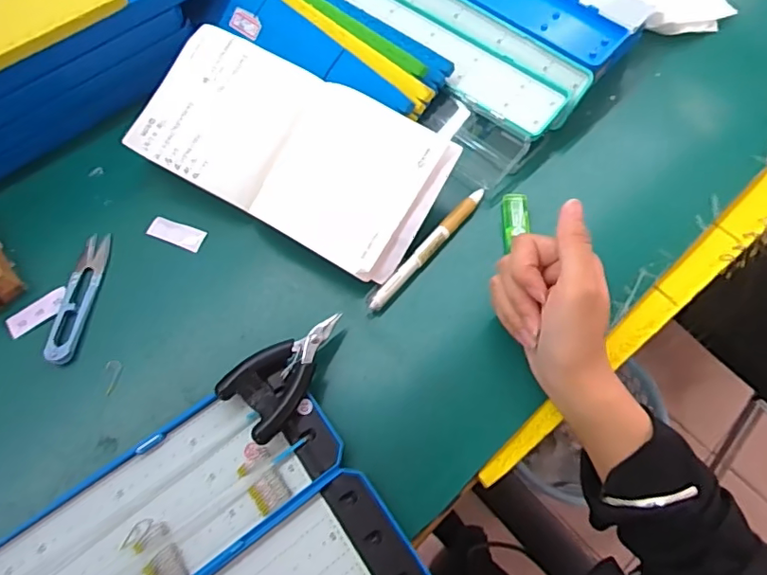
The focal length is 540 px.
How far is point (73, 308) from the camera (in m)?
0.390
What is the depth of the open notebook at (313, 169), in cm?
42.4
